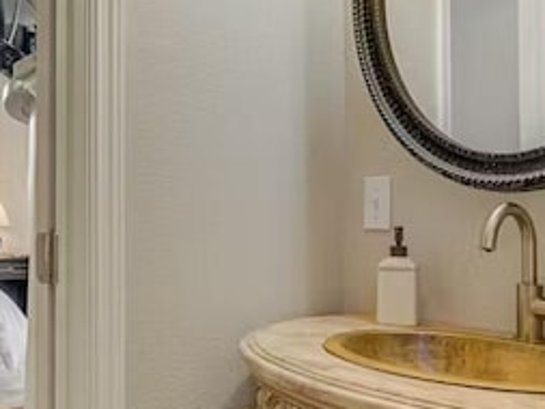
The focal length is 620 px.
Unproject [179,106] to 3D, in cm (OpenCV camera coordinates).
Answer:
(-19, -20, 125)

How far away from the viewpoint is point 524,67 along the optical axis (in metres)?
1.28

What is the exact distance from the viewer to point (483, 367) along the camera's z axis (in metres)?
1.20

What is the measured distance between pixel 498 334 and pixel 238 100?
72 cm

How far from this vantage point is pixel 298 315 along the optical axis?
145 centimetres

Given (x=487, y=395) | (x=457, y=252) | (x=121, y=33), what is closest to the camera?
(x=487, y=395)

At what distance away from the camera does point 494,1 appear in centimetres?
133

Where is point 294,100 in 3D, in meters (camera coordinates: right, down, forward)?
(0.04, -0.24, 1.48)

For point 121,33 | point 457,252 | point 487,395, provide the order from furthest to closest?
1. point 457,252
2. point 121,33
3. point 487,395

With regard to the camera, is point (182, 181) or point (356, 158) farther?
point (356, 158)

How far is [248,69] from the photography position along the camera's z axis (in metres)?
1.38

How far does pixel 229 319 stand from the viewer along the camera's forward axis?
1.30 m

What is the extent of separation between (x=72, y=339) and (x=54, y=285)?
12 centimetres

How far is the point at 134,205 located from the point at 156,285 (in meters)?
0.16

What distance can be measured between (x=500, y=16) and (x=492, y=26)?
0.03 m

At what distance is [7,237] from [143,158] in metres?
5.49

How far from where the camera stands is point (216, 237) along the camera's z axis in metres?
1.30

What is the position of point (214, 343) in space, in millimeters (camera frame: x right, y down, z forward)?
(-125, 290, 1276)

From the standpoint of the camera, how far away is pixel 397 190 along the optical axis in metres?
1.47

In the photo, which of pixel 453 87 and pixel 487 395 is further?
pixel 453 87

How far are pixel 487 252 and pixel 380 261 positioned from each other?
0.27 m

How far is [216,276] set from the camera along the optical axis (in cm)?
129

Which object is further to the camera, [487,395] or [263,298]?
[263,298]
